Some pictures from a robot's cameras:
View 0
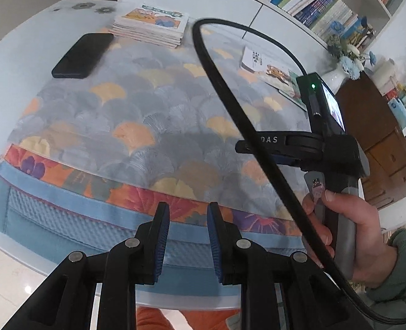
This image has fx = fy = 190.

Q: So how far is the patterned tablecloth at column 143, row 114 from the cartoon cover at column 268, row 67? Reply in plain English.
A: The real-world distance between the patterned tablecloth at column 143, row 114 and the cartoon cover at column 268, row 67 is approximately 43.5 cm.
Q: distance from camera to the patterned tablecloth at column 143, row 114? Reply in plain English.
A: Looking through the camera, the patterned tablecloth at column 143, row 114 is about 25.3 cm away.
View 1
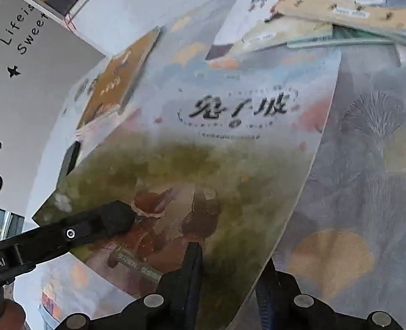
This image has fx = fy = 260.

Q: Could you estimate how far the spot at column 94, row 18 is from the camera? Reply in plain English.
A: The z-distance from the camera to the spot at column 94, row 18 is 56.0 cm.
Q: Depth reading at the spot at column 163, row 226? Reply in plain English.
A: In this image, the depth of the spot at column 163, row 226 is roughly 13.7 cm.
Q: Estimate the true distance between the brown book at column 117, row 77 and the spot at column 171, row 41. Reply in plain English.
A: The real-world distance between the brown book at column 117, row 77 and the spot at column 171, row 41 is approximately 13.3 cm.
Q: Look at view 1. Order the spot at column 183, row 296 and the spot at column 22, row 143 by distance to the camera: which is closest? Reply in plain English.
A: Of the spot at column 183, row 296 and the spot at column 22, row 143, nearest the camera position is the spot at column 183, row 296.
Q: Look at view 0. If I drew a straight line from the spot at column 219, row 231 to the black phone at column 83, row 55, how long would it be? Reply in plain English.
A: The spot at column 219, row 231 and the black phone at column 83, row 55 are 36.0 cm apart.
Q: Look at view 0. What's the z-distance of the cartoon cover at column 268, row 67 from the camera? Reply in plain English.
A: The cartoon cover at column 268, row 67 lies at roughly 49.5 cm from the camera.
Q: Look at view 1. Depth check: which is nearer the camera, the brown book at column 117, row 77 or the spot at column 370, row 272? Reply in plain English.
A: Comparing how far the brown book at column 117, row 77 and the spot at column 370, row 272 are from the camera, the nearer is the spot at column 370, row 272.
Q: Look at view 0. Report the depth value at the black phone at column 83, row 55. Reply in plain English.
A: Relative to the camera, the black phone at column 83, row 55 sits at a depth of 24.9 cm.
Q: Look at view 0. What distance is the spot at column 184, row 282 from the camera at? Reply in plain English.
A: Seen from the camera, the spot at column 184, row 282 lies at a depth of 18.7 cm.
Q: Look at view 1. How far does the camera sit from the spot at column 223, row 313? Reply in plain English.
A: The estimated depth of the spot at column 223, row 313 from the camera is 9.9 cm.
